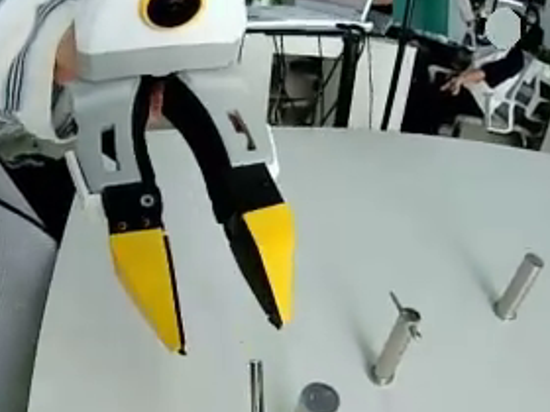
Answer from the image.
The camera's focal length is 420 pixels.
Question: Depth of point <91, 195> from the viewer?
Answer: 6.2 in.

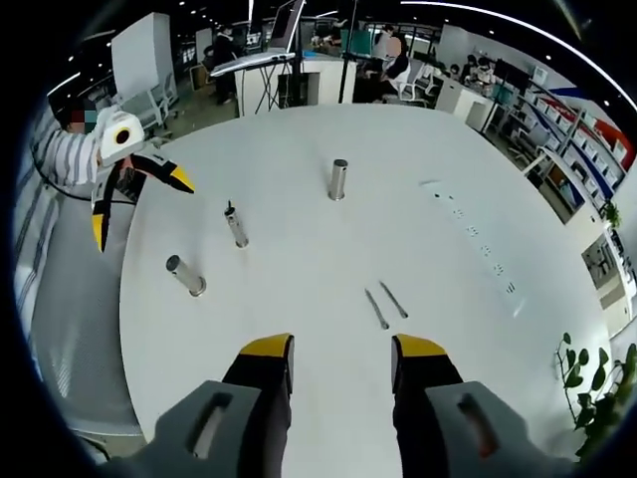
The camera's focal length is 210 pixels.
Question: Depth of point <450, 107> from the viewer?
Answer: 93.7 in.

